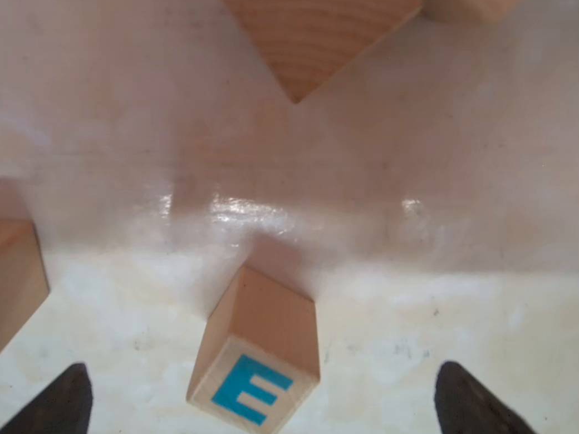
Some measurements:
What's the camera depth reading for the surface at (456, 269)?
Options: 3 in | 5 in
5 in
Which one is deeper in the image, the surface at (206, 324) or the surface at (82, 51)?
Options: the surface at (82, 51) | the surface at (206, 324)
the surface at (206, 324)
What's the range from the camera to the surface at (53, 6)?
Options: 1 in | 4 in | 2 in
4 in
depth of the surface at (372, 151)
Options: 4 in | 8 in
4 in
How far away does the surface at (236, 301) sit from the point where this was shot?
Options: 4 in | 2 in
4 in
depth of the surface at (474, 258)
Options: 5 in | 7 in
5 in
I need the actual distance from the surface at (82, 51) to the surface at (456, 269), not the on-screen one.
5 in.
